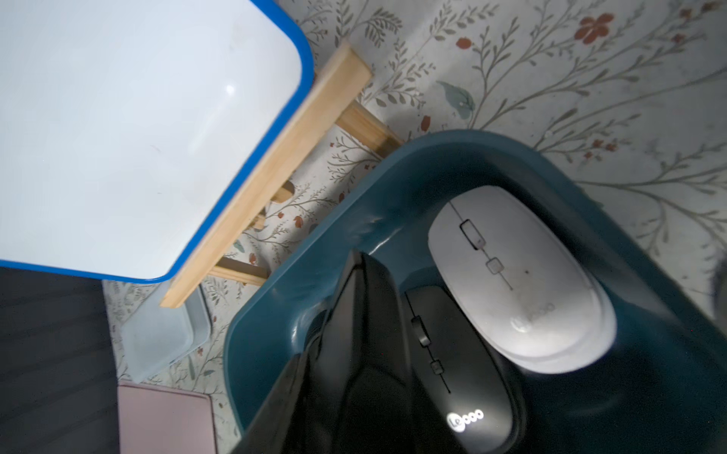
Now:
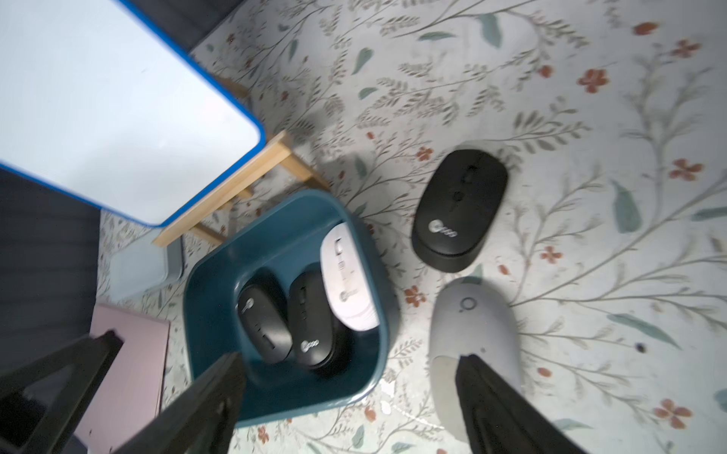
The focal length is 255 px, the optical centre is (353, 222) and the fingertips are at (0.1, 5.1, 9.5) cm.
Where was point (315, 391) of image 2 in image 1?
out of view
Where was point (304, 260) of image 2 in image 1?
[400, 271]
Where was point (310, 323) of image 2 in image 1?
[454, 380]
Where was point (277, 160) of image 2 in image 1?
[334, 115]
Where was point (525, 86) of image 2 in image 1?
out of view
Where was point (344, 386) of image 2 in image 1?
out of view
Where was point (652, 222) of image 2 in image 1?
out of view
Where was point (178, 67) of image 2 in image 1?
out of view
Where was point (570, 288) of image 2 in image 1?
out of view
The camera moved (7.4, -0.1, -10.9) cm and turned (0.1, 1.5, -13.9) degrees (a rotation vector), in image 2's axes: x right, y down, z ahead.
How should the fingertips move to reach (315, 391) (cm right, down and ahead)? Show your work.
Same point in image 1: out of view, so can't triangulate
Depth by eye ≈ 22.9 cm
Right of the camera ≈ -3.4 cm
Down from the camera ≈ 14.2 cm
Offset = (right, down, depth) - fingertips = (-3.4, 14.2, 22.9) - (0.1, 5.1, 9.5) = (-3.5, 9.1, 13.4) cm
Is that point where the fingertips would close? no
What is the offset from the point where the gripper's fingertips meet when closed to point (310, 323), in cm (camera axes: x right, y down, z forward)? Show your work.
Same point in image 1: (454, 380)
Lens distortion: small
With the camera's turn undone = (454, 380) rotated by (-0.1, -1.5, 13.9) degrees = (406, 398)
Disparity in x = 406 - 310 = 96 px
Pixels from centre = 406 - 353 = 53 px
Depth = (focal length · move right - pixels from centre · move ahead) / disparity = (255 · 7.4 - 53 · (-10.9)) / 96 = (1887 - (-577.7)) / 96 = 2464.7 / 96 = 25.7 cm
Right of the camera ≈ -4.4 cm
Down from the camera ≈ 9.4 cm
Offset = (right, down, depth) - fingertips = (-4.4, 9.4, 25.7) - (0.1, 5.1, 9.5) = (-4.5, 4.3, 16.2) cm
Is that point where the fingertips would close? no
